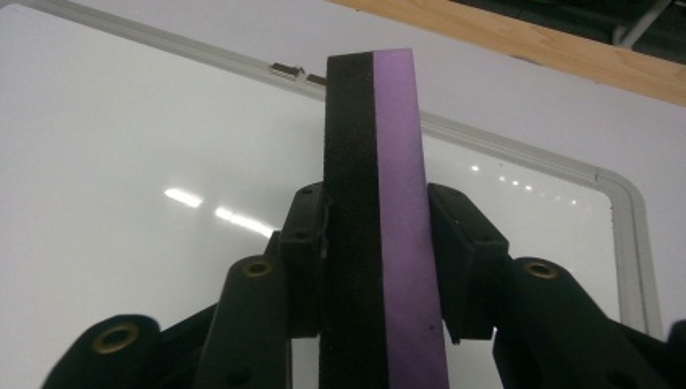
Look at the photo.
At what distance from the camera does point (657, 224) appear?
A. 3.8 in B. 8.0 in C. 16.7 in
B. 8.0 in
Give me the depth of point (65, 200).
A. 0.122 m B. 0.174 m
B. 0.174 m
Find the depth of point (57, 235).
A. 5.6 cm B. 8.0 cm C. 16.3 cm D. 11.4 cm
C. 16.3 cm
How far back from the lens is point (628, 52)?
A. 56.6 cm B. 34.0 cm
B. 34.0 cm
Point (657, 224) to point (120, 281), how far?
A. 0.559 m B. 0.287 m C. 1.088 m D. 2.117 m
B. 0.287 m
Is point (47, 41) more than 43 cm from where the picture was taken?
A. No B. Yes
A. No
